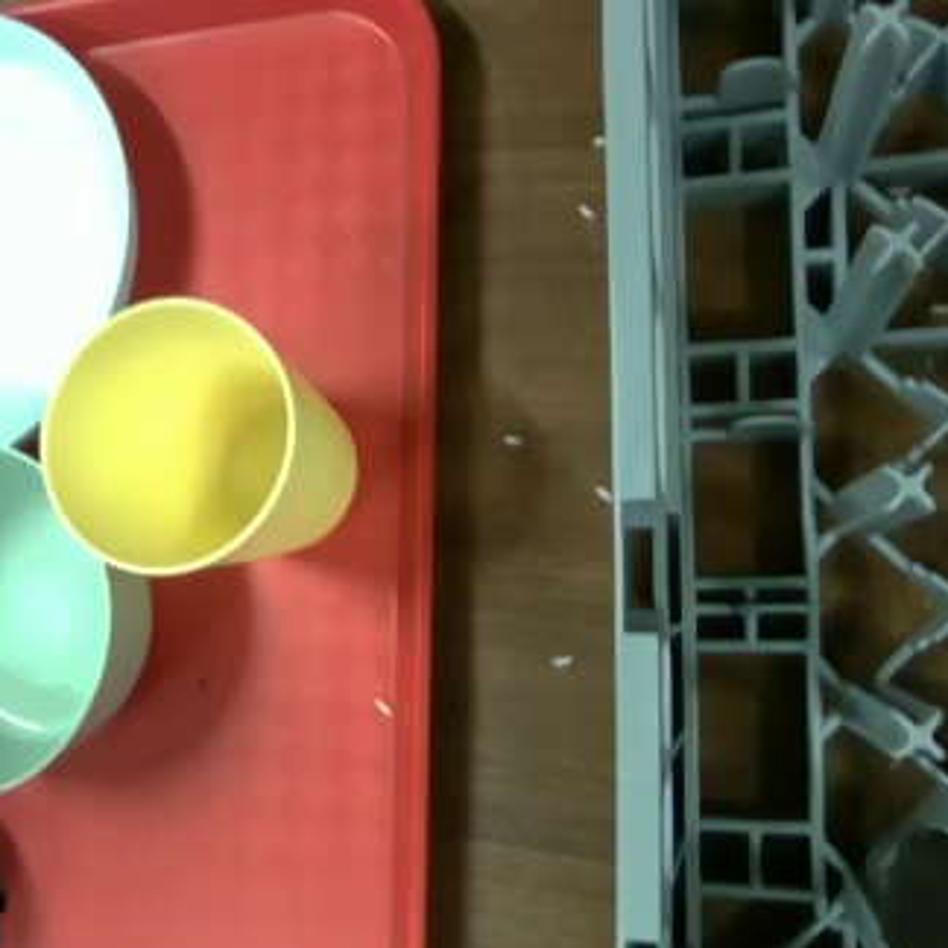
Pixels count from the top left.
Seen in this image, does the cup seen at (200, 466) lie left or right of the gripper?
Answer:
left
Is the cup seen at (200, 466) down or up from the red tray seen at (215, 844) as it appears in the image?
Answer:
up
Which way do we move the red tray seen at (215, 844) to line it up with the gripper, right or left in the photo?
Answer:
right
